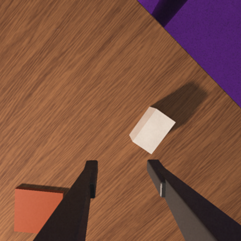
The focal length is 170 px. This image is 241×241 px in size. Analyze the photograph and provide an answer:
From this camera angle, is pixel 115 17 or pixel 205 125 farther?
pixel 205 125

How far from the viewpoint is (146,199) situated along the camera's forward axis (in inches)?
11.24

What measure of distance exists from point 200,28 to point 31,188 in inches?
51.35

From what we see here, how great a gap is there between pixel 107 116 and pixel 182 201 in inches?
7.79

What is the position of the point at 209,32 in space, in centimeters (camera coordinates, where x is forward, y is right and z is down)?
(116.9, 56.4, -56.2)

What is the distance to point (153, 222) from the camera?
29.2cm

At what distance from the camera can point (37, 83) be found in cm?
24.4

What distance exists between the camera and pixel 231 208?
0.298 metres

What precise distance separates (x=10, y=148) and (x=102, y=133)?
14.4 centimetres

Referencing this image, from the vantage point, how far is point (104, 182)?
0.904 feet

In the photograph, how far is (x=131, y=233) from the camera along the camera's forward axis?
29.3 cm

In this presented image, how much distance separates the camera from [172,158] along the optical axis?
0.277 metres

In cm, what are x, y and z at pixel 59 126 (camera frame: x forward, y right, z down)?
(25.6, -9.3, 1.0)

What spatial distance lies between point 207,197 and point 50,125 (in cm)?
27.4

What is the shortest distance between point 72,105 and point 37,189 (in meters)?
0.146

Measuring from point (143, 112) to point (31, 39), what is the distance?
0.628ft

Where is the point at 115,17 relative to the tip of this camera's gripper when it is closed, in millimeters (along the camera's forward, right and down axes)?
(121, -9, -172)

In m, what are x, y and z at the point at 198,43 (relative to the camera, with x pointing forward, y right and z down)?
(1.174, 0.498, -0.499)

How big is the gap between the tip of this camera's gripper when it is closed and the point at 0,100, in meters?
0.227

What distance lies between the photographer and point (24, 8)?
0.228m

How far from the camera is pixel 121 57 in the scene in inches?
9.77

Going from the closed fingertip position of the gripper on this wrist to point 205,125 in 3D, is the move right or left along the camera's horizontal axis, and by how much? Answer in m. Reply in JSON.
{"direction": "right", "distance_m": 0.125}
